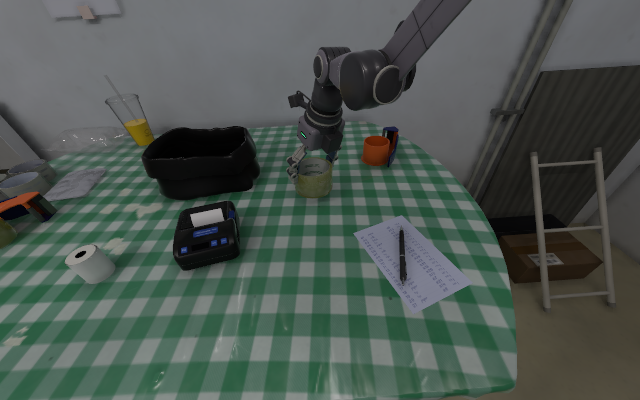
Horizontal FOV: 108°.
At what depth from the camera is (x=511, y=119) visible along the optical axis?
98.7cm

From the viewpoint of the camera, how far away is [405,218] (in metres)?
0.520

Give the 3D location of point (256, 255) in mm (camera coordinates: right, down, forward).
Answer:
(-125, 109, 460)

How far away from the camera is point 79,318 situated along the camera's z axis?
14.93 inches

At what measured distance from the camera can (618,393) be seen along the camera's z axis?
85.1cm

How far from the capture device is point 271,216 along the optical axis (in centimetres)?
54.4

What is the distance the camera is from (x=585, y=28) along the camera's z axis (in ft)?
2.682

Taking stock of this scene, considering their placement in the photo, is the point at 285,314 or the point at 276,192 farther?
the point at 276,192

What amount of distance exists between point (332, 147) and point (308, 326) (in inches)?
11.79

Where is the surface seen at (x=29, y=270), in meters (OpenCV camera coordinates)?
(-0.566, 0.137, 0.457)

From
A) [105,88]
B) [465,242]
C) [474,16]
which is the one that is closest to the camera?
[465,242]

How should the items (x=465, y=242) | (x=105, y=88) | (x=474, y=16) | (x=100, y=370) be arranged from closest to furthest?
1. (x=100, y=370)
2. (x=465, y=242)
3. (x=474, y=16)
4. (x=105, y=88)

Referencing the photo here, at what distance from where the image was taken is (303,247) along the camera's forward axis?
1.542 ft

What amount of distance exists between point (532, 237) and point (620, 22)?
0.920 metres

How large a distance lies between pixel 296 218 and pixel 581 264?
1435mm

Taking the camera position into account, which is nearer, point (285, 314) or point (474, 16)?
point (285, 314)

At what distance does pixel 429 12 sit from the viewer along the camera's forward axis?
0.200 m

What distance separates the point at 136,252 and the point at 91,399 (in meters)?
0.248

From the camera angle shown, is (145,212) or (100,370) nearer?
(100,370)

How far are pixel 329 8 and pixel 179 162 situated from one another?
66.1 cm

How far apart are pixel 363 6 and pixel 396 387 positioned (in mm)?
963

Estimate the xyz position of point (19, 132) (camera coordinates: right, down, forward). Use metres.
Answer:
(-1.196, -0.269, 0.933)

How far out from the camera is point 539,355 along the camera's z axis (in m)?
0.951
